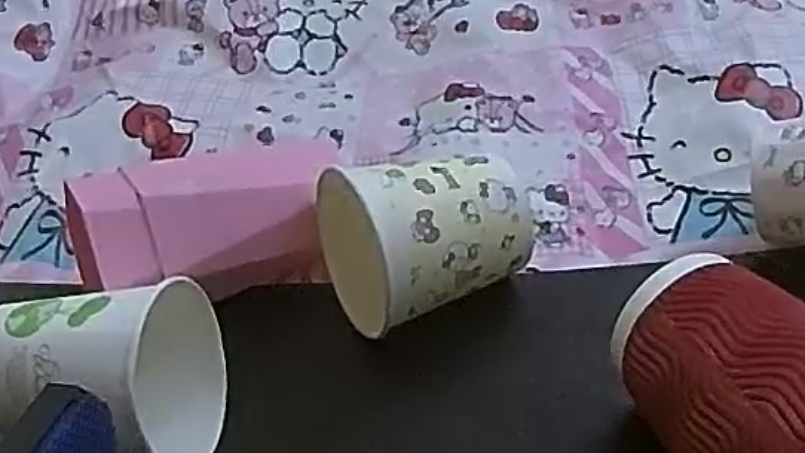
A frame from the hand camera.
If the red cup seen at (744, 379) were slid sideways to the nearer side edge of the photo, which edge would it reach, left or right?
1) left
2) right
Answer: 2
Counting objects from the left edge of the photo, would the kitten-print paper cup seen at (431, 232) be counted before the red cup seen at (744, 379)?
1) yes
2) no
Answer: 1
Should a person facing the camera turn left to look at the pink box seen at (225, 219)?
1) no
2) yes
Answer: 1
If the camera had to face away from the pink box seen at (225, 219), which way would it rotate, right or left?
1) right
2) left
Answer: 1
